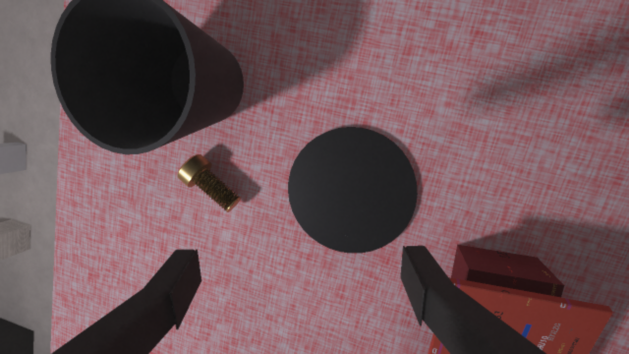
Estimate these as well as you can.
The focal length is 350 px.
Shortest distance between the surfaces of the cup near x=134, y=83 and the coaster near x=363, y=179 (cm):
5.7 centimeters
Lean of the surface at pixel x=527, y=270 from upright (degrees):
0 deg
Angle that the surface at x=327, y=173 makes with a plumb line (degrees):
90 deg
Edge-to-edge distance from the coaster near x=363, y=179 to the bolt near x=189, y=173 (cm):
3.6 centimeters
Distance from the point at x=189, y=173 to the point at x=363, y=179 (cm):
12.6 centimeters
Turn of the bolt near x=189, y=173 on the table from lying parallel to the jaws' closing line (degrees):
40 deg
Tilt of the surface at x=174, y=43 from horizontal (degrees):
81 deg
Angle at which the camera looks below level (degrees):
73 deg
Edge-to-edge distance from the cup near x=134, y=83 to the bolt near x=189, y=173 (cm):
2.0 centimeters
